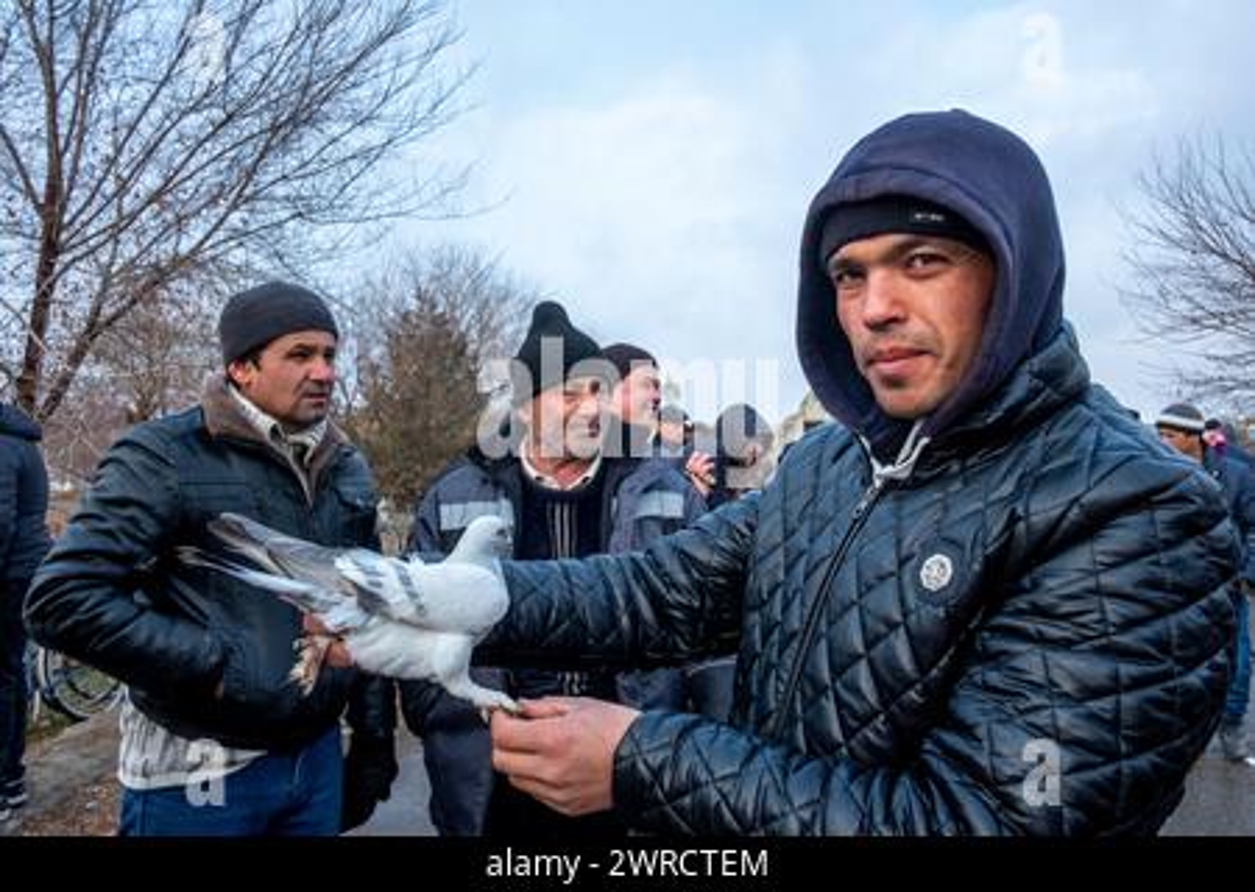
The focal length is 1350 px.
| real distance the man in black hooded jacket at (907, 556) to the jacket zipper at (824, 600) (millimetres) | 100 |
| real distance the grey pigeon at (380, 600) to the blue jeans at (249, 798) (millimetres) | 1027 |
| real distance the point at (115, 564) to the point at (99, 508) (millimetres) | 89 |
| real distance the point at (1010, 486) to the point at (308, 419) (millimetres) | 1425 |
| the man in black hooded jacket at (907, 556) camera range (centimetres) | 122.0 |
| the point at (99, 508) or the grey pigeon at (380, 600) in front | grey pigeon at (380, 600) |
